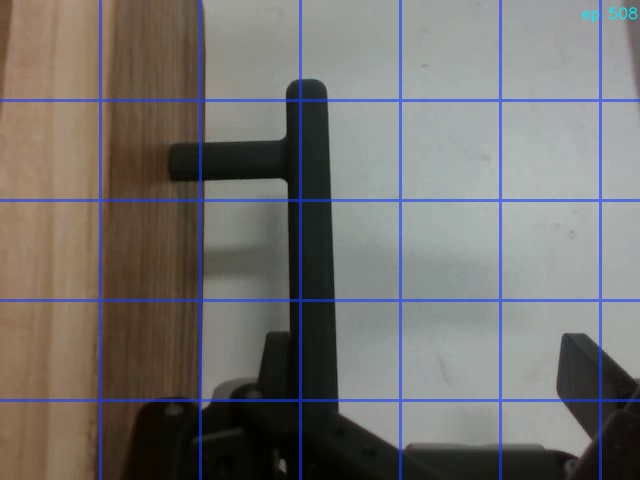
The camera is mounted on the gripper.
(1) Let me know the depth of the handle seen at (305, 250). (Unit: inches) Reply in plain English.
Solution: From the viewpoint of this photo, the handle seen at (305, 250) is 6.9in away.
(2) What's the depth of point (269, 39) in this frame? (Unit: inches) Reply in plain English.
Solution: Looking through the camera, point (269, 39) is about 12.0in away.
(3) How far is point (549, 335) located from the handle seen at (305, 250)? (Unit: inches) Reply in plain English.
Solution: The straight-line distance between point (549, 335) and the handle seen at (305, 250) is 5.5in.
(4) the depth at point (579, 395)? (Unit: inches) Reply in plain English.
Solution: The range from the camera to point (579, 395) is 6.4in.
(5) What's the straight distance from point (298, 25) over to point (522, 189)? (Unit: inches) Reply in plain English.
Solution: Taking depth into account, point (298, 25) and point (522, 189) are 5.4in apart.
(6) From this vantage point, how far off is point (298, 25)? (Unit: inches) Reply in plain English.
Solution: Point (298, 25) sits 12.0in from the camera.
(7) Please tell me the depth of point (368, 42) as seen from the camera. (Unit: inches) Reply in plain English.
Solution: Point (368, 42) lies at roughly 11.9in from the camera.
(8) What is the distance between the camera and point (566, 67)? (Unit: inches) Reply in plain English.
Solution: The distance from the camera to point (566, 67) is 11.5in.
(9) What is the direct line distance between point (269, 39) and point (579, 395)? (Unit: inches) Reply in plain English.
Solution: Measured in 3D, the distance from point (269, 39) to point (579, 395) is 8.7in.
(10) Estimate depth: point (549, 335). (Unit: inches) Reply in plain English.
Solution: The camera sees point (549, 335) at a depth of 10.3in.
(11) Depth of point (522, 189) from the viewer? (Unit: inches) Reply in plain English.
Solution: The depth of point (522, 189) is 11.0in.
